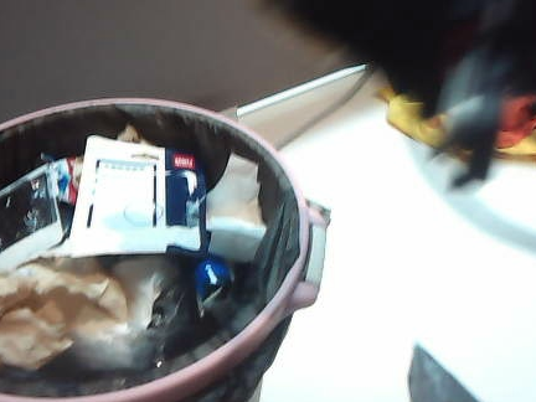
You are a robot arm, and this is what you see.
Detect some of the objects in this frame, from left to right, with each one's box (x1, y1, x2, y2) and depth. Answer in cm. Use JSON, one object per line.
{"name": "white and blue package", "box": [51, 136, 208, 257], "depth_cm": 37.0}
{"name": "blue ball", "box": [195, 257, 232, 305], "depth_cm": 33.4}

